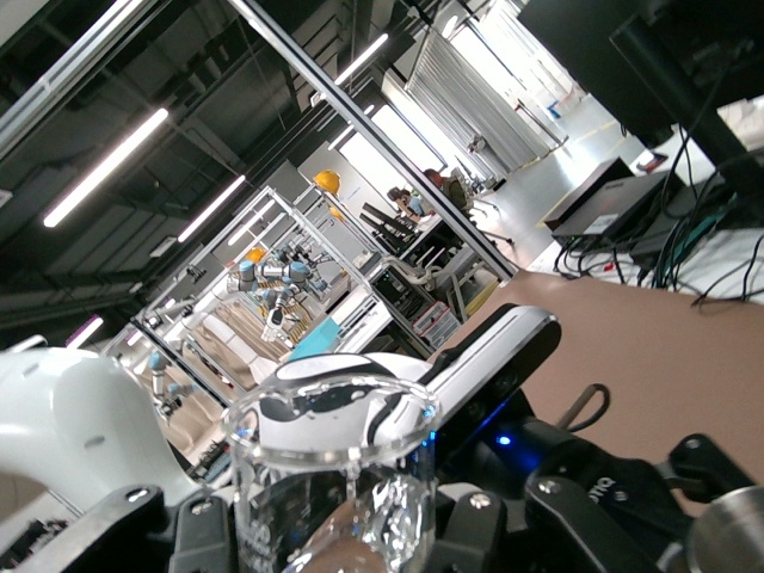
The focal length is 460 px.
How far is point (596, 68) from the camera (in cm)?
78.7
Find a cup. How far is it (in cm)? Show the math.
Location: (332, 453)
Edges: (234, 473), (433, 473)
Size in pixels = 433 − 234 = 199 px
Real size ≈ 4.8 cm
Depth = focal length × real size ÷ size in pixels = 460 × 4.8 ÷ 199 = 11.1 cm
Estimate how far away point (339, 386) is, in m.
0.137
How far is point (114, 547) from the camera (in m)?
0.092
